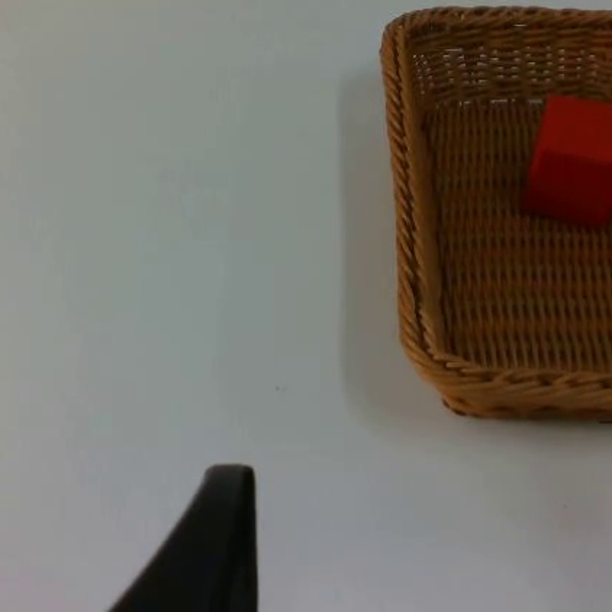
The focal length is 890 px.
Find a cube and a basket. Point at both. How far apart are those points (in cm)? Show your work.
Cube: at (582, 168), depth ≈ 48.8 cm
Basket: at (532, 315), depth ≈ 48.1 cm
Offset across the image ≈ 8.5 cm
Depth offset = 48.8 − 48.1 = 0.7 cm
Total distance = √(offset across the image² + depth offset²) = √(8.5² + 0.7²) = 8.5 cm
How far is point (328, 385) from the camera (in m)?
0.47
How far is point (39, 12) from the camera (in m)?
0.69
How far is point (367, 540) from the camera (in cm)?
41.3
